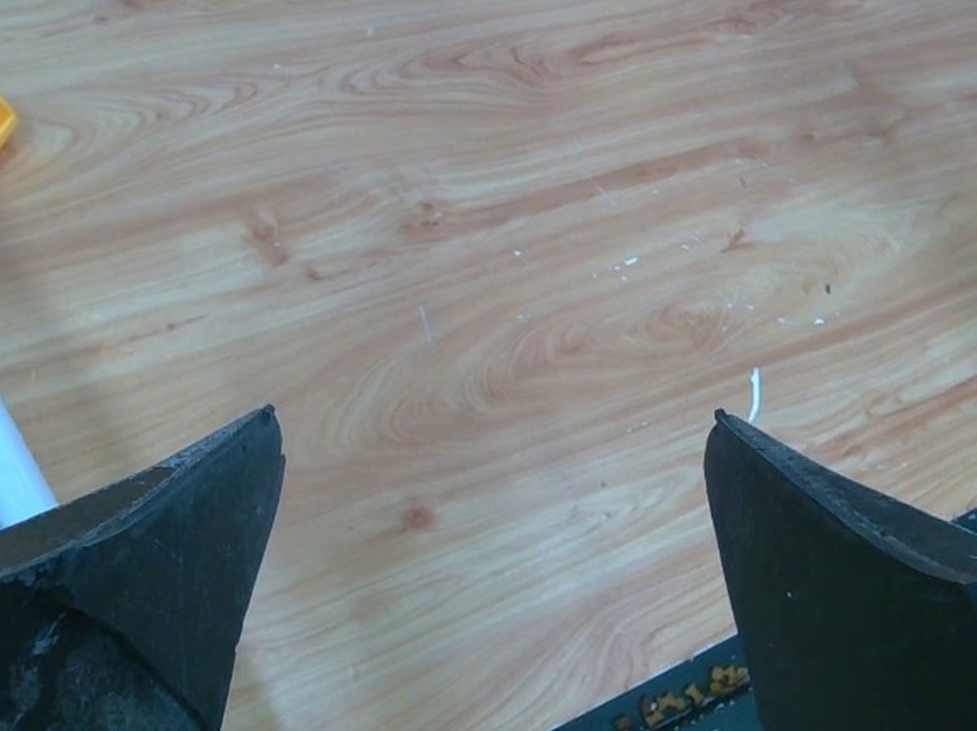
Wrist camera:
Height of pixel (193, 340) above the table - 0.0 inches
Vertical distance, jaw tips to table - 9.1 inches
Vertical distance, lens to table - 14.7 inches
